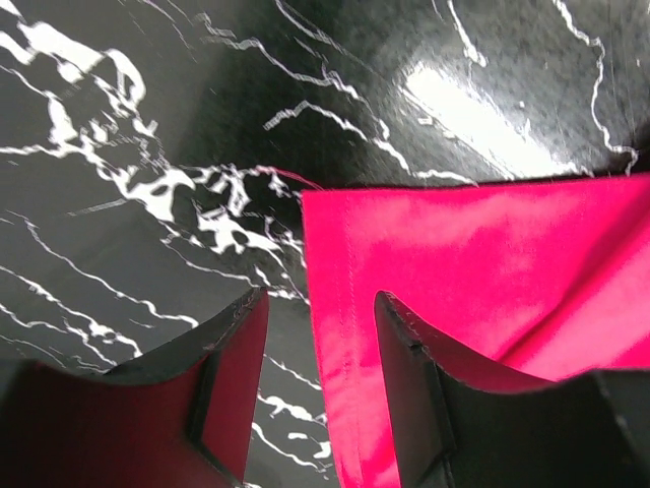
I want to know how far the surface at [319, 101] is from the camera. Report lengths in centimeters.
16.6 centimeters
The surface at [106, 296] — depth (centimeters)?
21.0 centimeters
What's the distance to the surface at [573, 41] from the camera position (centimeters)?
15.2 centimeters
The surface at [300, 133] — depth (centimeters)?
17.2 centimeters
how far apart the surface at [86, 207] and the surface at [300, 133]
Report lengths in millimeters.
110 millimeters
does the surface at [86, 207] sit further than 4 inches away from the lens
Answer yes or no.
yes
